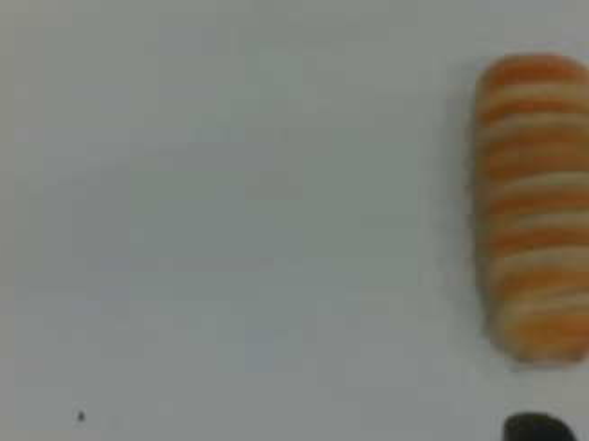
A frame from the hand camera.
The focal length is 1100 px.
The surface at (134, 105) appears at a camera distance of 55 cm.
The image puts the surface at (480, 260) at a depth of 51 cm.
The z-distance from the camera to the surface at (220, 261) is 52 cm.
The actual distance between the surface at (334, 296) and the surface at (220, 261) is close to 6 cm.
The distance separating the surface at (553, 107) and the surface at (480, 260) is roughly 8 cm.
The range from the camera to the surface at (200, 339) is 50 cm.
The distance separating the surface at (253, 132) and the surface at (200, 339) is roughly 11 cm.
